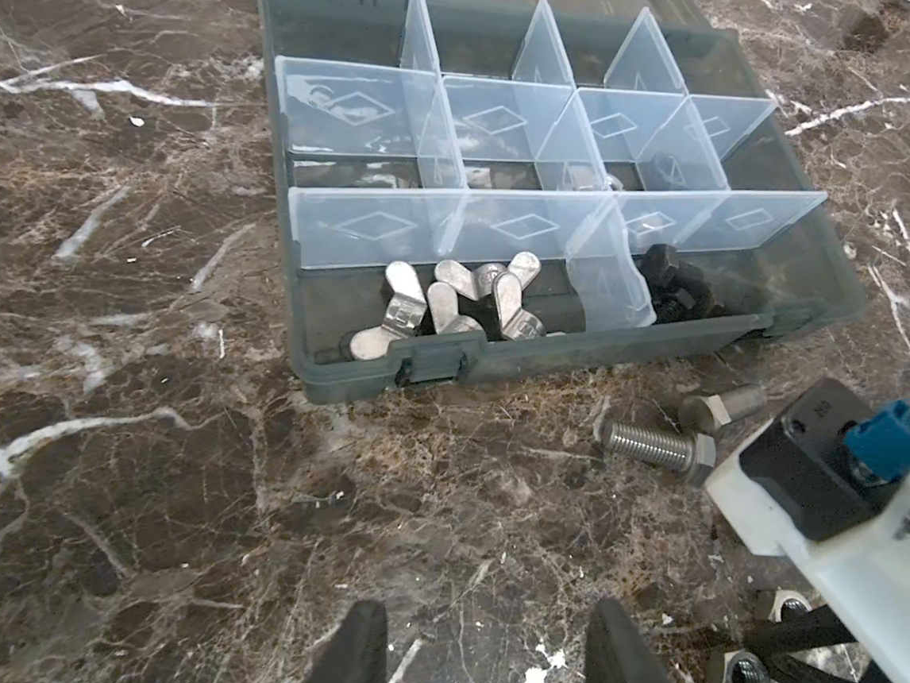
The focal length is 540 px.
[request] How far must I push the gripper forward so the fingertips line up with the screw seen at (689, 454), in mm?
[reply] The screw seen at (689, 454): 139 millimetres.
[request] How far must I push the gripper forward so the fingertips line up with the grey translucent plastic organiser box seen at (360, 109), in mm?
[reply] The grey translucent plastic organiser box seen at (360, 109): 213 millimetres.
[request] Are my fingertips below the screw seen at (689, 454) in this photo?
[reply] Yes.
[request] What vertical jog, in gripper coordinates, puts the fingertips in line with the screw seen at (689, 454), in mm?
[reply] The gripper's vertical error to the screw seen at (689, 454), expressed in its own frame, is 78 millimetres down.
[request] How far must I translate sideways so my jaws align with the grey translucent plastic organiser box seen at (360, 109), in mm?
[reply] Roughly 60 millimetres to the left.
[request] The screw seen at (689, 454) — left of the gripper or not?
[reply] no
